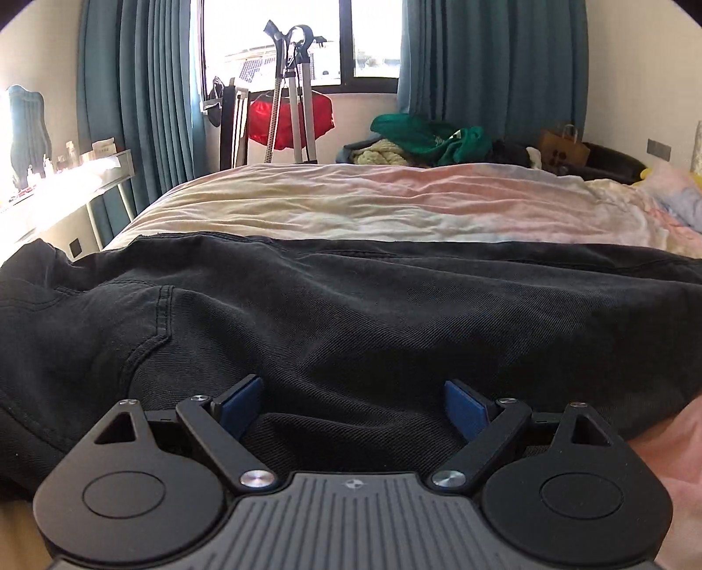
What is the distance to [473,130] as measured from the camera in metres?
1.291

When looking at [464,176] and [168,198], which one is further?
[464,176]

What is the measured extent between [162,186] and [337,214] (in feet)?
5.342

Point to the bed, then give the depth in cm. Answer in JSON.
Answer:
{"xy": [395, 206], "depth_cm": 48.4}

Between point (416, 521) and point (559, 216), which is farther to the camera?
point (559, 216)

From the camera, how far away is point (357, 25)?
1.374 metres

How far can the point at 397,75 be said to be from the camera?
5.093 feet

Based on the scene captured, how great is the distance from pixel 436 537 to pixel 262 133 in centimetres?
147.9

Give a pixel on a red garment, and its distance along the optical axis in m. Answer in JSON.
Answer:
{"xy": [285, 119], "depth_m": 1.171}

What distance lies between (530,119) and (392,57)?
3.031ft

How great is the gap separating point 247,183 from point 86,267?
35.0 cm

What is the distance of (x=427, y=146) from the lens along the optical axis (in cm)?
144.2

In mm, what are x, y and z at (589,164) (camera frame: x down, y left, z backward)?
(-847, -1411, -1441)

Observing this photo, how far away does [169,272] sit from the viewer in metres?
0.244

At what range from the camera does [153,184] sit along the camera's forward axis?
5.046 feet

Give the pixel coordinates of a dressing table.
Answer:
(56,184)

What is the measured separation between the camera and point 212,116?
1474 mm

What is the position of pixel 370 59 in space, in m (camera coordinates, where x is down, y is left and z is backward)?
(-1.439, -0.095, -1.511)

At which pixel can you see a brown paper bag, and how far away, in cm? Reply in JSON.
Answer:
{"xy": [564, 147], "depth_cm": 141.2}

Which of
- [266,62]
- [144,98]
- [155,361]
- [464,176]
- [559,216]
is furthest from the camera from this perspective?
[266,62]

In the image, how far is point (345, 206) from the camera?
486mm
